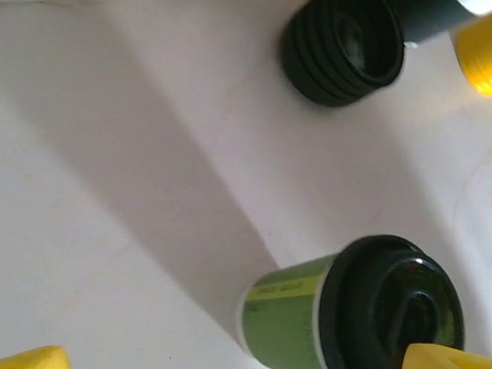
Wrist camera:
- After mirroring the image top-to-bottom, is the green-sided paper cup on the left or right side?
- right
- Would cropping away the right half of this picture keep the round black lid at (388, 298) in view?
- no
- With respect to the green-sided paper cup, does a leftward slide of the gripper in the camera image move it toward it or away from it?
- away from it
